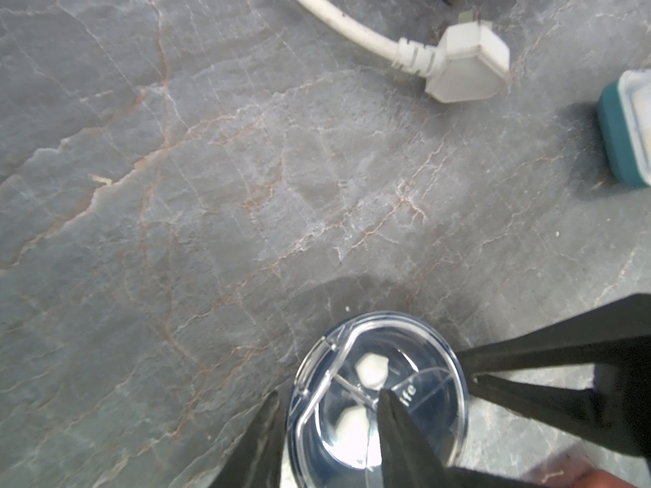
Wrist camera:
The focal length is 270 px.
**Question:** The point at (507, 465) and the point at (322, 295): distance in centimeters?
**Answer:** Approximately 13 centimeters

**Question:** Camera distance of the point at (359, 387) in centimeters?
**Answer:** Approximately 11 centimeters

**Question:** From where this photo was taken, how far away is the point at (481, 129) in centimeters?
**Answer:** Approximately 15 centimeters

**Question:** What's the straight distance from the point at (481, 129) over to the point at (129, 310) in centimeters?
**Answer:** Approximately 19 centimeters

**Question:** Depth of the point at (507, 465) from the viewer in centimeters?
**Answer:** Approximately 13 centimeters

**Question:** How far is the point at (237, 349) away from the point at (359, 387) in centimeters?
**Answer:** Approximately 5 centimeters

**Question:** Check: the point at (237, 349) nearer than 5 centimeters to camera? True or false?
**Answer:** False

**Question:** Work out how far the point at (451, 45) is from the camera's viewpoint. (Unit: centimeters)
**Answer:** Approximately 12 centimeters

